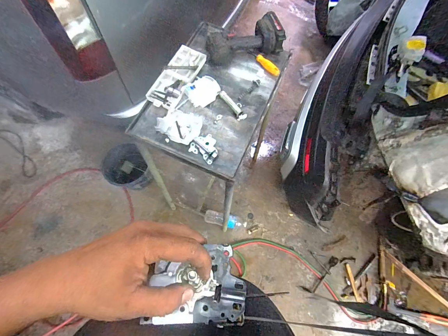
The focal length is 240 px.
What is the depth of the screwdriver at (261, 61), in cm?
75.3
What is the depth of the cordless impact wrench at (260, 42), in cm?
73.5
